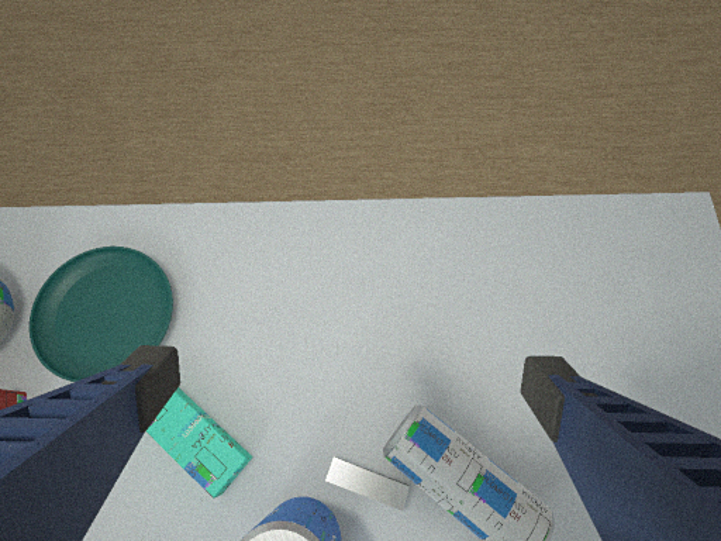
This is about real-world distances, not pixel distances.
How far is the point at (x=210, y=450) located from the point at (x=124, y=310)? 16.3cm
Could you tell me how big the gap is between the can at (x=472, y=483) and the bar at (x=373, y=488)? 0.6cm
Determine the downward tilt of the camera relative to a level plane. 71 deg
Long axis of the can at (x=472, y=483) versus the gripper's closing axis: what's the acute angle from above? 38 deg
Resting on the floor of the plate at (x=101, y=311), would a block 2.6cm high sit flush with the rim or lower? no
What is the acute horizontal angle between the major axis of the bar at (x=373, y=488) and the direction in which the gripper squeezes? 18 deg
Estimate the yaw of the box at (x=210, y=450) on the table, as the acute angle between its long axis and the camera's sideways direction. 39 deg
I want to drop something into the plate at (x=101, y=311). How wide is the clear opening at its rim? 12.7cm
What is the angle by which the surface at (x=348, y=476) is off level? 0 deg
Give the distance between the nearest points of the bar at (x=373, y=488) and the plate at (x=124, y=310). 18.9cm
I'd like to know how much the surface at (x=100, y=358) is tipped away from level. 0 deg
